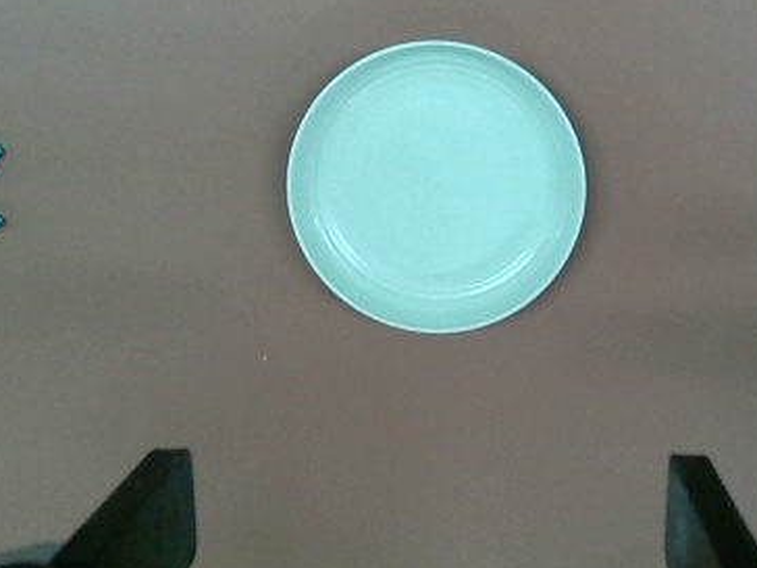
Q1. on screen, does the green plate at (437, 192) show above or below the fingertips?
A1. above

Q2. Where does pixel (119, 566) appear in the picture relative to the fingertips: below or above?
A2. below

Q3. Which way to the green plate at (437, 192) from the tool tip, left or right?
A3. left

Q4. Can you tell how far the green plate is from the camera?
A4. about 55.6 centimetres

